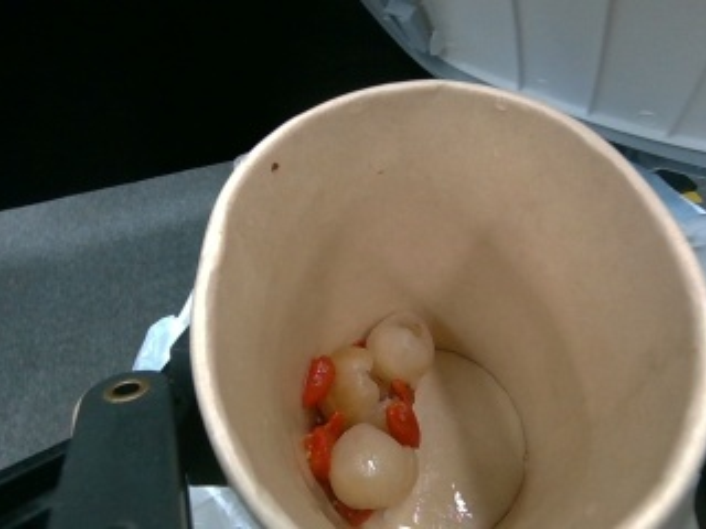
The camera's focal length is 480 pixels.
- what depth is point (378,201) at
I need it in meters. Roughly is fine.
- That's 0.11 meters.
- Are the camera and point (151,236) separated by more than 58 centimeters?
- Yes
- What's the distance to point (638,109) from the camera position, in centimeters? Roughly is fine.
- Estimated at 18 centimeters.
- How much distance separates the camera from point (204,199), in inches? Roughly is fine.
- It's roughly 59 inches from the lens.
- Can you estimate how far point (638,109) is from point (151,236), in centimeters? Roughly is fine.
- About 141 centimeters, straight-line.
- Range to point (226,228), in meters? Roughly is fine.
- 0.08 meters or so.
